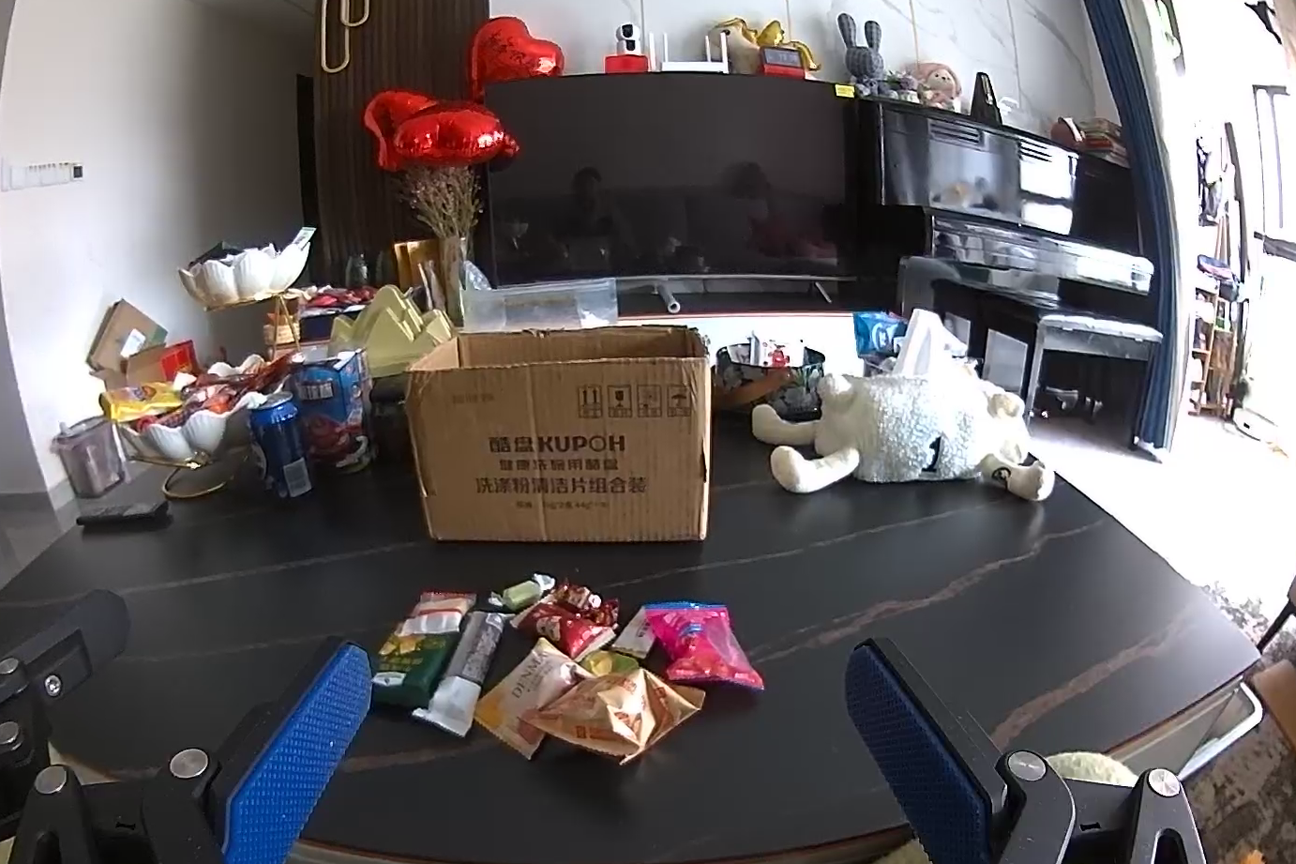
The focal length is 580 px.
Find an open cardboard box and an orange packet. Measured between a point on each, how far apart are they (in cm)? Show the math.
Open cardboard box: at (565, 432), depth: about 42.8 cm
Orange packet: at (619, 709), depth: about 26.2 cm
Gap across the image: about 14.7 cm
Depth gap = 42.8 - 26.2 = 16.6 cm
Straight-line distance = sqrt(gap across the image^2 + depth gap^2) = sqrt(14.7^2 + 16.6^2) = 22.2 cm
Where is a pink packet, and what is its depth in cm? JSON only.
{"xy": [698, 644], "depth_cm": 32.2}
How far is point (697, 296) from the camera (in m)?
1.814
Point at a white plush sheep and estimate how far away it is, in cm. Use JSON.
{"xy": [909, 432], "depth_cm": 51.9}
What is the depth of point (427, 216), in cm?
169.9
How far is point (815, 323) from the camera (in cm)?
160.4
